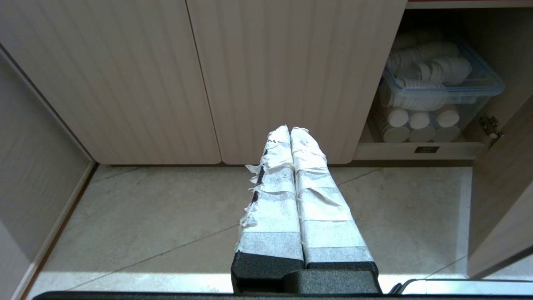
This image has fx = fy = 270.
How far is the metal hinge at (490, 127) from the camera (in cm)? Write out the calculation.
True span: about 8.7 cm
Edges: (485, 115), (496, 141)
Span in pixels = sqrt((496 - 485)^2 + (141 - 115)^2) = 28 px
Distance = focal length * true span / span in pixels = 270 * 8.7 / 28 = 83.9 cm
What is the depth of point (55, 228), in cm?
79.2
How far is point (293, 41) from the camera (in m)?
0.574
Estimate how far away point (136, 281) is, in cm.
70.9
